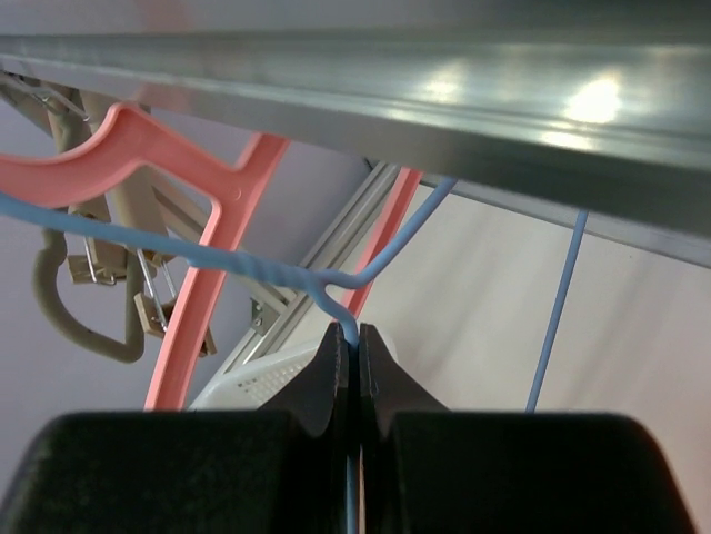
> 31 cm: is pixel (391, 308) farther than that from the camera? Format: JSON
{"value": true}
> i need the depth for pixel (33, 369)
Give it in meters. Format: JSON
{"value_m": 0.480}
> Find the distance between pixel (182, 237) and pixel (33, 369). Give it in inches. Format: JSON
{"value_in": 8.6}
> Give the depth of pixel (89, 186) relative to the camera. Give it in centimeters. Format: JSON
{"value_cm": 14.5}
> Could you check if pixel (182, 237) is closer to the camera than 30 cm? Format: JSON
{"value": false}
